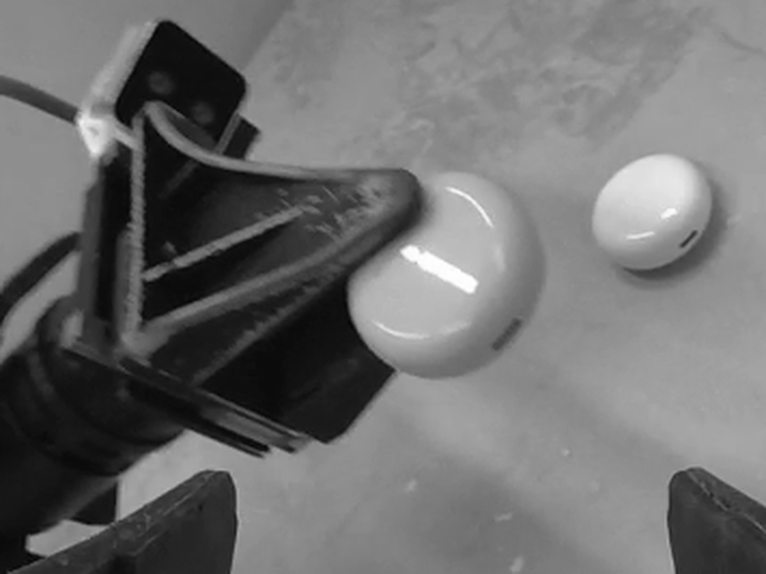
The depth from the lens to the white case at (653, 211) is 33.4 cm.
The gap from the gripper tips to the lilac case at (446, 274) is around 5.5 cm.
